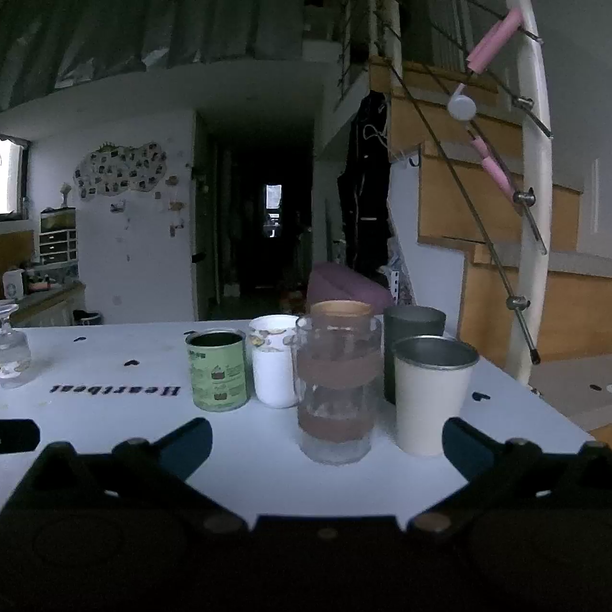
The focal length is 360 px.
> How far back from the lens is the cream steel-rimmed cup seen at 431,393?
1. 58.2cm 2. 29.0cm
2.
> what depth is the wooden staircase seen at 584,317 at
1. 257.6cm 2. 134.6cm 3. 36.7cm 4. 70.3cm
4.
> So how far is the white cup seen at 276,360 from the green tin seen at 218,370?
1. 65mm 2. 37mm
1.
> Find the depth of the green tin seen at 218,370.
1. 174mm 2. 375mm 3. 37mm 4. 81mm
2.
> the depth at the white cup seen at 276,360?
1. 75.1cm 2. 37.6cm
2.
